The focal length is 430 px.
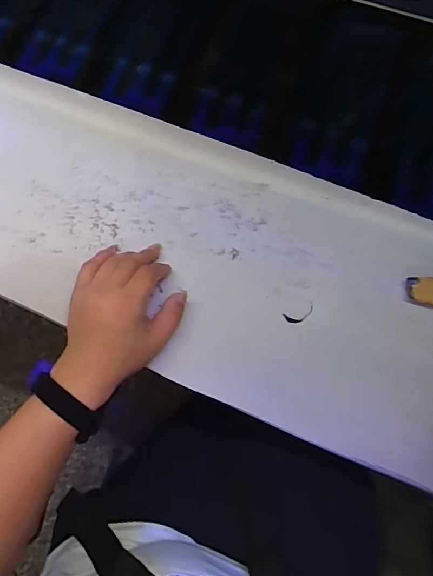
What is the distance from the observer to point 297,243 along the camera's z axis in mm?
503

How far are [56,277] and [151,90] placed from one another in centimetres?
31.8

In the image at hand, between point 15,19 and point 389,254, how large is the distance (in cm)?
64.5

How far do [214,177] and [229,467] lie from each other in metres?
0.382

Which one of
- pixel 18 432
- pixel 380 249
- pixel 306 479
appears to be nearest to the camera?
pixel 18 432

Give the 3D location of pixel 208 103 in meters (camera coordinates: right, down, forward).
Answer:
(-0.011, -0.273, 0.603)

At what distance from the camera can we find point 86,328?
15.91 inches

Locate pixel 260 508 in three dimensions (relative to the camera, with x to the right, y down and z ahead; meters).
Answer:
(0.050, 0.268, 0.599)

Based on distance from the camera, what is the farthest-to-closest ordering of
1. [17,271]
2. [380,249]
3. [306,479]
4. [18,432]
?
[306,479] → [380,249] → [17,271] → [18,432]

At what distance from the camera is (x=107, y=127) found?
49.7 centimetres

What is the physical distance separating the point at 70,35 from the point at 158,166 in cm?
31.4

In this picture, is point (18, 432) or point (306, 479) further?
point (306, 479)

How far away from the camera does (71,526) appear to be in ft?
1.810

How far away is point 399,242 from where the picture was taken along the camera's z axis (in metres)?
0.493

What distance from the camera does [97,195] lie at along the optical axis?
479 mm

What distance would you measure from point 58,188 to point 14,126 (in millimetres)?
107

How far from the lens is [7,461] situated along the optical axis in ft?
1.273

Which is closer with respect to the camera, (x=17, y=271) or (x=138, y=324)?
(x=138, y=324)

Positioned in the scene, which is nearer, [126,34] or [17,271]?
[17,271]

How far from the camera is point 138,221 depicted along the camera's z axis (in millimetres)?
480

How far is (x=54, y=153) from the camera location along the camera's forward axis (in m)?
0.485

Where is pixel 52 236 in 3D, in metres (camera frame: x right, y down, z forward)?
(-0.186, -0.059, 0.465)

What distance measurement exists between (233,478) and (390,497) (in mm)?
185
